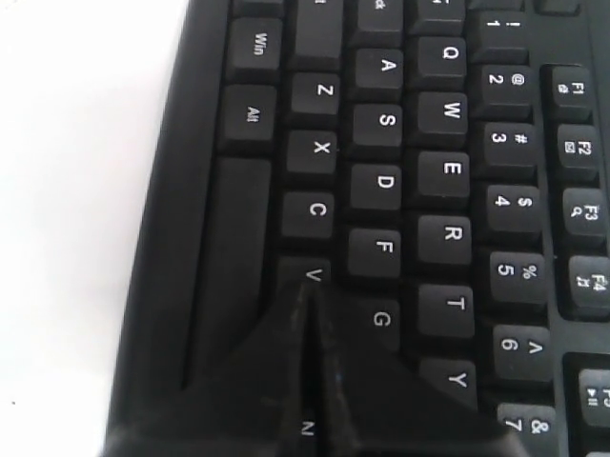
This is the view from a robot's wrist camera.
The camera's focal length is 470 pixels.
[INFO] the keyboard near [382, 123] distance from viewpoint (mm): 140
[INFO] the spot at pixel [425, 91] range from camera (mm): 145
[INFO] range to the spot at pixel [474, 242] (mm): 134
